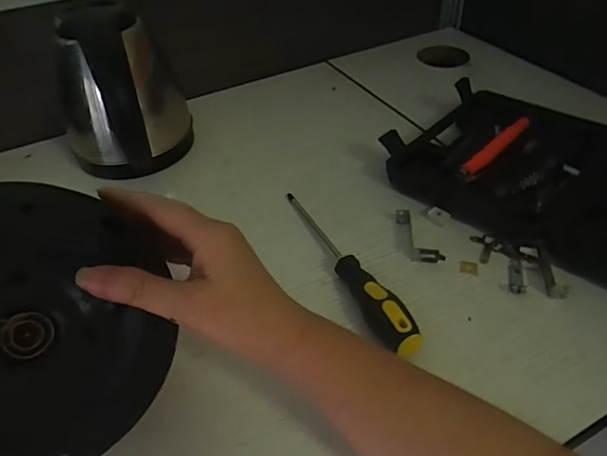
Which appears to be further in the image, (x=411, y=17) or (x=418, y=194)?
(x=411, y=17)

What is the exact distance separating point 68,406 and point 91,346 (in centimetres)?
3.2

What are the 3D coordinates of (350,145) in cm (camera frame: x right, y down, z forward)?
(5.7, -9.9, 58.3)

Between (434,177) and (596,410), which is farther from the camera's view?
(434,177)

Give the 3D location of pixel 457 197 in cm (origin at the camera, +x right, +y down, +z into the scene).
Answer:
(15.7, -3.1, 49.0)

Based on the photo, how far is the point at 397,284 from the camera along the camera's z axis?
42.0cm

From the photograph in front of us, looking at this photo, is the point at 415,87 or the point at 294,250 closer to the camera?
the point at 294,250

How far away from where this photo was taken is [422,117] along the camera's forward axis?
2.078 ft

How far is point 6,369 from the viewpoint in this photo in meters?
0.24

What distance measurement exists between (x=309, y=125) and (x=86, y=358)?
1.448 feet

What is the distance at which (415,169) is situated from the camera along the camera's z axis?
50.8 cm

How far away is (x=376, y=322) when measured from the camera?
0.37 m

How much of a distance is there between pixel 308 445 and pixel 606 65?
2.671ft

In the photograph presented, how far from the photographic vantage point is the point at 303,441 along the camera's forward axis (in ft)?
1.05

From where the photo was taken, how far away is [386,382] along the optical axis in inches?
10.28

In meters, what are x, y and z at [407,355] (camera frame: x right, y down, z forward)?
(0.075, 0.091, 0.347)

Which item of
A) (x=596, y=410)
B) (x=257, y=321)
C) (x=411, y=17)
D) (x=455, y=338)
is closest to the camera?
(x=257, y=321)

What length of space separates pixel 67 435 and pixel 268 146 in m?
0.41

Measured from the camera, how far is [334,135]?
0.60 metres

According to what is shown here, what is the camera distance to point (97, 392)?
0.26m

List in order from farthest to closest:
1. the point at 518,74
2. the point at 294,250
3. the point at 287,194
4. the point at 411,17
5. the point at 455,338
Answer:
the point at 411,17
the point at 518,74
the point at 287,194
the point at 294,250
the point at 455,338

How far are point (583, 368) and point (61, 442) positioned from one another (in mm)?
344
